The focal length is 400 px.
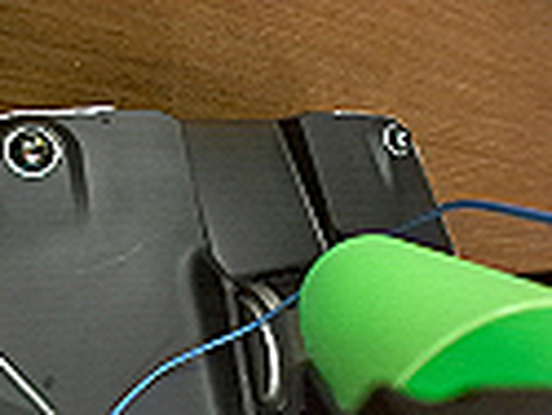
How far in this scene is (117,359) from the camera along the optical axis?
38.1 centimetres

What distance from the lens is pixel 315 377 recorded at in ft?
0.42

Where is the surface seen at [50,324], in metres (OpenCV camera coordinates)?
(-0.214, 0.111, 0.368)

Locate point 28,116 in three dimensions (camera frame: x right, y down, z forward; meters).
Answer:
(-0.265, -0.097, 0.413)

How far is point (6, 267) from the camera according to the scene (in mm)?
365

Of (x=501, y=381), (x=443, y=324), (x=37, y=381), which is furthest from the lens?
(x=37, y=381)

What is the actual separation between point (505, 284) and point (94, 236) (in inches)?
14.83

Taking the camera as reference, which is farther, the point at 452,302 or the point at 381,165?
the point at 381,165

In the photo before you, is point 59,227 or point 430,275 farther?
point 59,227

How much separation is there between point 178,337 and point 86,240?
139 millimetres

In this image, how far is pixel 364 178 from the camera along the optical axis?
62.3cm

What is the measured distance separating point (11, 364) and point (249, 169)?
36.1 centimetres

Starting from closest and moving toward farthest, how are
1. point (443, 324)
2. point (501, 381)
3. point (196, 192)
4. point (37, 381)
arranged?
point (443, 324) < point (501, 381) < point (37, 381) < point (196, 192)

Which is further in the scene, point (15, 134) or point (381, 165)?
point (381, 165)

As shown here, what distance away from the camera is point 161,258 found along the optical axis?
428 mm

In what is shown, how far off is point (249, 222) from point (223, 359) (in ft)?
0.64

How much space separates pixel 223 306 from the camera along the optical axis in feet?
1.32

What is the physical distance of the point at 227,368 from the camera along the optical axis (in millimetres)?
393

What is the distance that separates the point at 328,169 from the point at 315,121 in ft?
0.27

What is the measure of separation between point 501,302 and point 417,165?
1.947 feet

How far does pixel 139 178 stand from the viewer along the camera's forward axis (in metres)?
0.45

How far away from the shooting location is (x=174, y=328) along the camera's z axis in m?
0.41

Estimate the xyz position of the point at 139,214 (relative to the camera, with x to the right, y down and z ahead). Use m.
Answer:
(-0.152, 0.007, 0.435)
